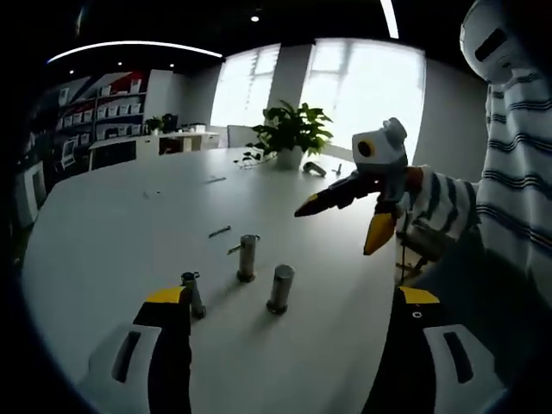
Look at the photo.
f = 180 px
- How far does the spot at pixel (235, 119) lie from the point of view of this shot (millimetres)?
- About 3301 mm.
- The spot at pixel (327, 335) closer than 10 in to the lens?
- Yes.
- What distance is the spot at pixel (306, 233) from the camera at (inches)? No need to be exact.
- About 15 in.
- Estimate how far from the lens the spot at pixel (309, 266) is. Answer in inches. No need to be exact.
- About 11 in.
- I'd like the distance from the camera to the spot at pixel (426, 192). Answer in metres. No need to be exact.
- About 0.23 m.
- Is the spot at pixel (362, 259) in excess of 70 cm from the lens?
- No.
